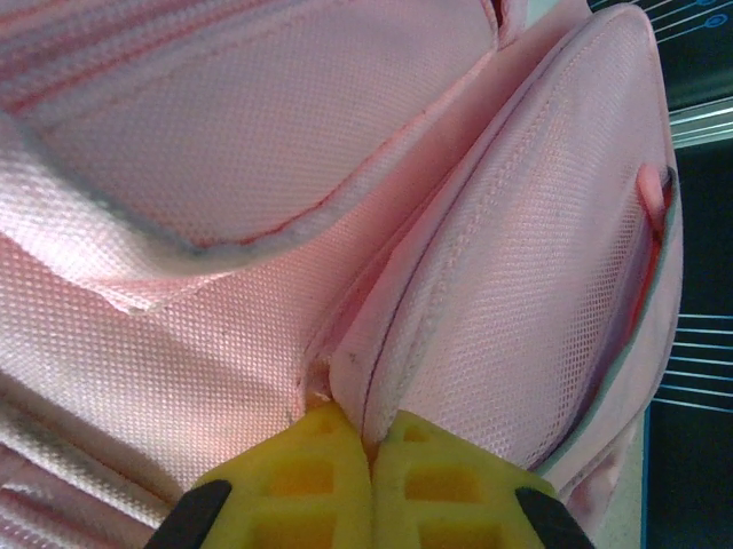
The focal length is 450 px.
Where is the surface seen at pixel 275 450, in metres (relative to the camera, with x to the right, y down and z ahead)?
(-0.015, 0.029, 0.073)

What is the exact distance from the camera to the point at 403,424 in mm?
82

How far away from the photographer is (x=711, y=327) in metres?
0.546

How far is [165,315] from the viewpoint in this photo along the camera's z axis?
0.295 ft

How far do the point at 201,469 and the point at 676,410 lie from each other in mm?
637

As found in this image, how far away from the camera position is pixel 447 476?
7.0 centimetres

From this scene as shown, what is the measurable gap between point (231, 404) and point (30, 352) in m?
0.039

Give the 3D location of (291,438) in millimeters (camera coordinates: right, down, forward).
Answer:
(-13, 28, 75)

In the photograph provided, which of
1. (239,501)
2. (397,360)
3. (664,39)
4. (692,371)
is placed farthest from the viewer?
(692,371)

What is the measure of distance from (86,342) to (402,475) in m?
0.063

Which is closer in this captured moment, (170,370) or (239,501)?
(239,501)

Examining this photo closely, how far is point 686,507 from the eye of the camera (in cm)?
52.8

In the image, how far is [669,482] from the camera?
544 mm

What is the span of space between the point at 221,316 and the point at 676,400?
0.642m

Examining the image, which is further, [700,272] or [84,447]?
[700,272]

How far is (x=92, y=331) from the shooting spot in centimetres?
8.3

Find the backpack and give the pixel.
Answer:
(229, 149)

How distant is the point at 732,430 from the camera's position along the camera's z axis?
0.513m
